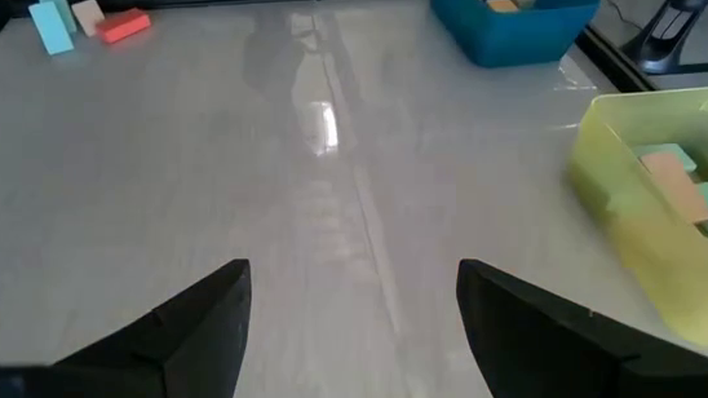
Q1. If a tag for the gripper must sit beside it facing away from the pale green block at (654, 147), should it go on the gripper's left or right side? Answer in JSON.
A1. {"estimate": "left"}

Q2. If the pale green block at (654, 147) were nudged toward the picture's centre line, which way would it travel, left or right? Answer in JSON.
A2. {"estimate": "left"}

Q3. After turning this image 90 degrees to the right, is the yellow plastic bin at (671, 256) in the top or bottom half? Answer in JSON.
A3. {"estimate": "bottom"}

